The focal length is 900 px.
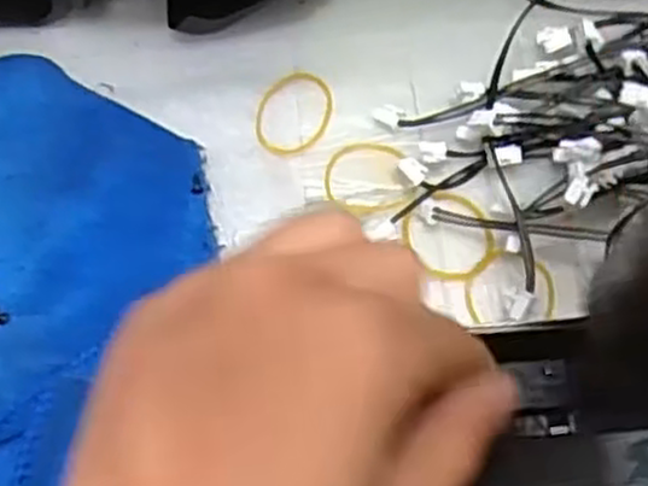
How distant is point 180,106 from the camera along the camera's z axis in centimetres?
31.7

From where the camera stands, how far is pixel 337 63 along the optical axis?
12.78 inches

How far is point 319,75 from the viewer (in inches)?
12.68

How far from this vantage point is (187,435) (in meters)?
0.176

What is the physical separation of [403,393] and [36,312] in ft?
0.493

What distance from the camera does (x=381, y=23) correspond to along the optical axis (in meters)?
0.331

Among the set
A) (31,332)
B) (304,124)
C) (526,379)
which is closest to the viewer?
(526,379)

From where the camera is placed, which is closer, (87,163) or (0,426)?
(0,426)

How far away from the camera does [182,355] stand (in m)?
0.186

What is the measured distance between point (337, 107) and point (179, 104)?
0.184ft

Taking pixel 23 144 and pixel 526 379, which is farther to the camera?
pixel 23 144

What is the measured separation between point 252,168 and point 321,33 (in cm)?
6.2

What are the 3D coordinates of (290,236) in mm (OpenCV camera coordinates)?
(-8, -1, 208)

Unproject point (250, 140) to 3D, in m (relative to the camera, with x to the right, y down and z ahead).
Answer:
(-0.026, -0.036, 0.312)

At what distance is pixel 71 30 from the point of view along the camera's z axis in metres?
0.334

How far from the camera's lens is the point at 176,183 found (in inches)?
11.86

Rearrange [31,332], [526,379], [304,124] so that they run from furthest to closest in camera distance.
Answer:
[304,124], [31,332], [526,379]

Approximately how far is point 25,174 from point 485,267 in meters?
0.156

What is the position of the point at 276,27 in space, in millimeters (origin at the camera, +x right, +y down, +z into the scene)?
(-18, -81, 334)

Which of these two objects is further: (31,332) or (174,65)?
(174,65)

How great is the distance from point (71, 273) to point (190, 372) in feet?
0.398

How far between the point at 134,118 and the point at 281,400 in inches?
6.34

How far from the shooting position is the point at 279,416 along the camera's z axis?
0.559ft
